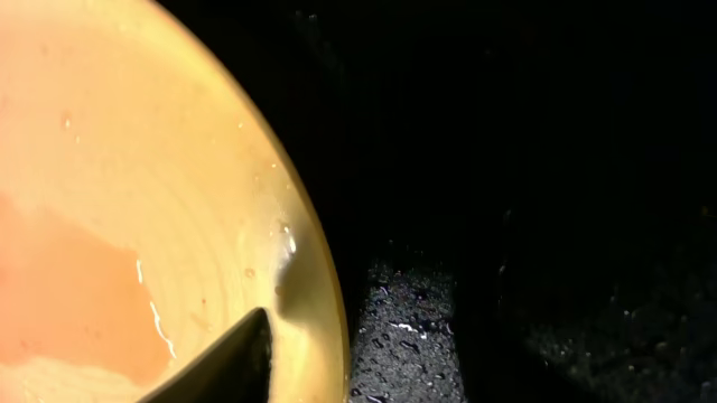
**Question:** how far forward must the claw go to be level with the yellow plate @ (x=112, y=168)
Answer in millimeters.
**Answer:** 24 mm

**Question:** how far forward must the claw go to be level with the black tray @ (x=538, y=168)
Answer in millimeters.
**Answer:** 6 mm

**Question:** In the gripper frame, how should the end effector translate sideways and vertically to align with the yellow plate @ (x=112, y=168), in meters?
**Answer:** Left: 0.069 m / up: 0.037 m

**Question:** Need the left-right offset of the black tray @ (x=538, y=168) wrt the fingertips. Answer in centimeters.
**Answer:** Right: 4.1 cm

